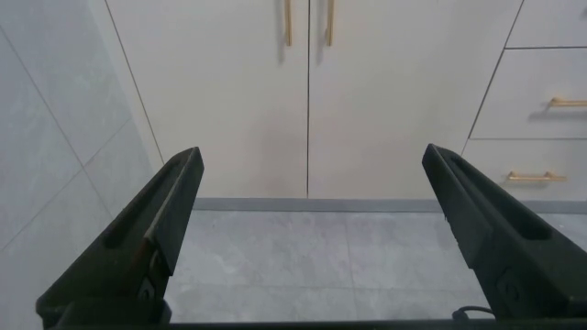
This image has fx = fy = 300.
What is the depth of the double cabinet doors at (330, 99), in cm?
72.2
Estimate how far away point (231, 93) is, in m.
0.713
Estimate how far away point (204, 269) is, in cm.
87.5
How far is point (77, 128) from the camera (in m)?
0.578
